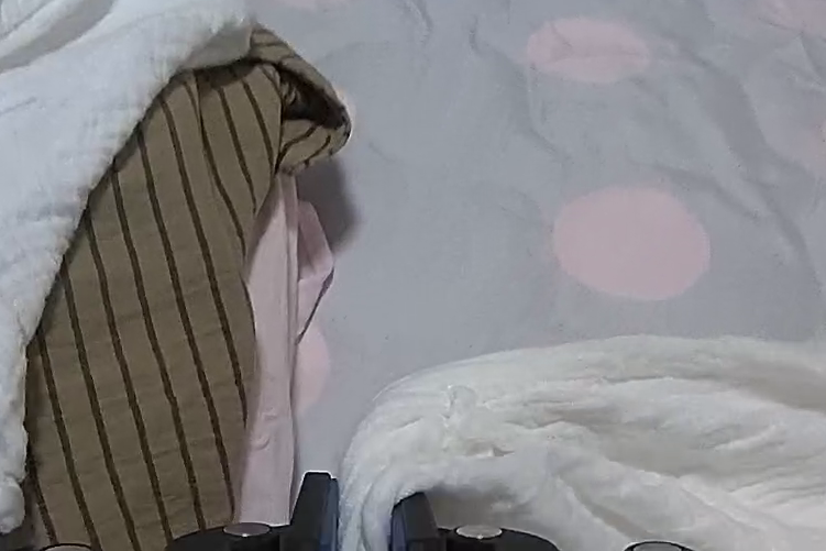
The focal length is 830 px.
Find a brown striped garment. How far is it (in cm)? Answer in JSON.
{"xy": [140, 356], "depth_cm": 24.3}
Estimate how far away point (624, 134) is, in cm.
40.4
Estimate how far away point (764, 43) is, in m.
0.46
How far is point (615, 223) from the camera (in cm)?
36.6
